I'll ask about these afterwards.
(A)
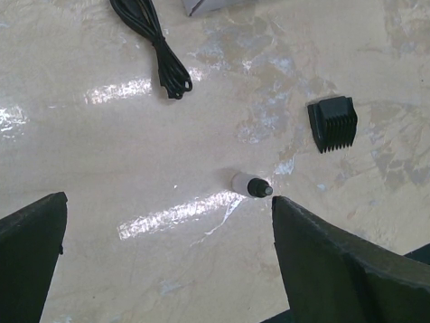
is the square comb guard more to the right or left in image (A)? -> right
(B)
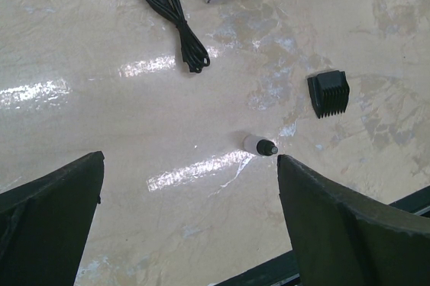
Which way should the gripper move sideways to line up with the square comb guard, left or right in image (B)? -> right
